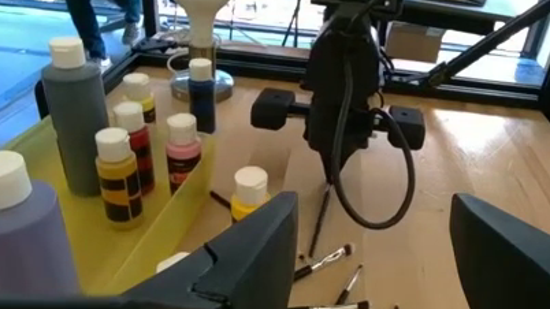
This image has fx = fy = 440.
Query: From this vantage point, how far off is the surface at (148, 28) (mm)? Roughly is fine. Say it as you would aloud.
Result: Two thousand three hundred fifty-six millimetres
Query: Estimate the true distance between the surface at (170, 114) and the surface at (501, 151). In mm, please. Roughly is fine. Say it as you would aloud.
Result: Four hundred eighty-four millimetres
Query: Can you estimate how far the surface at (205, 110) is from the surface at (275, 133) (mm)? Roughly is fine. Say it as you would aloud.
Result: One hundred one millimetres
Query: If I'm looking through this camera, how far away is the surface at (275, 133) (mm)? Roughly is fine. Say it as you would aloud.
Result: Six hundred twenty-six millimetres
Query: From the camera's viewpoint, is the surface at (359, 116) closer in than the surface at (170, 114)? True or false?
Result: True
Query: I want to know how far the surface at (461, 156) is from the camera. In mm, please. Roughly is fine. Say it as you would aloud.
Result: Five hundred ninety-three millimetres
Query: In this photo, does the surface at (501, 151) lie less than 1000 millimetres from the point the shot was taken from? True or false?
Result: True
